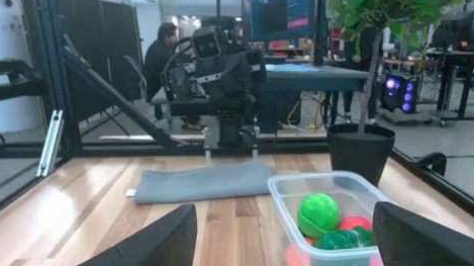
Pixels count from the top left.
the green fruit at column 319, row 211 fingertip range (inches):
10.3
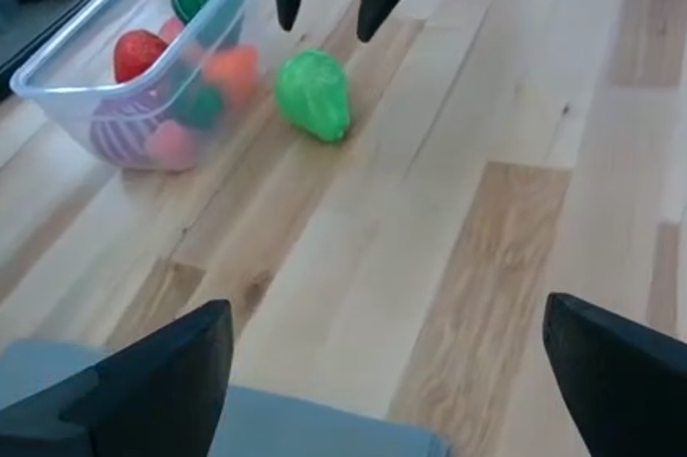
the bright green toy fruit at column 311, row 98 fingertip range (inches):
9.8
